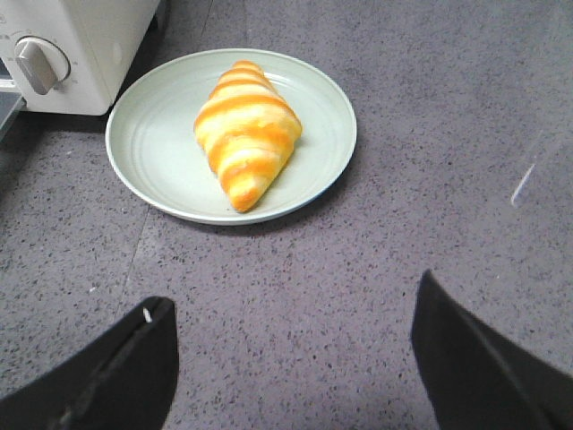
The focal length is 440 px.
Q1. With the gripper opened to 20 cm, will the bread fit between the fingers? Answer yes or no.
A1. Yes

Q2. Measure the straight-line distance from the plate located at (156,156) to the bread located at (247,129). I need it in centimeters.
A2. 8.6 cm

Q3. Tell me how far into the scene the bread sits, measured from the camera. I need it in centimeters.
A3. 32.1 cm

